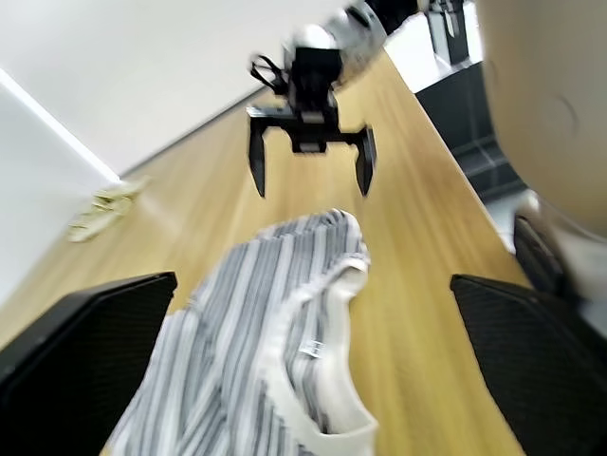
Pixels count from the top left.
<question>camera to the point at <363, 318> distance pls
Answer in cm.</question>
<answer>About 23.9 cm.</answer>
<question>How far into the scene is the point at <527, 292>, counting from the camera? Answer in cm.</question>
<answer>About 6.6 cm.</answer>
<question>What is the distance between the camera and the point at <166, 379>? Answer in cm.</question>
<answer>About 29.2 cm.</answer>
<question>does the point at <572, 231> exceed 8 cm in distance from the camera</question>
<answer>Yes.</answer>
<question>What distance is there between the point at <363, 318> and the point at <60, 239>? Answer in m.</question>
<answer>About 0.962 m.</answer>
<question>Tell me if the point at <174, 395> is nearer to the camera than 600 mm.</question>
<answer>Yes.</answer>
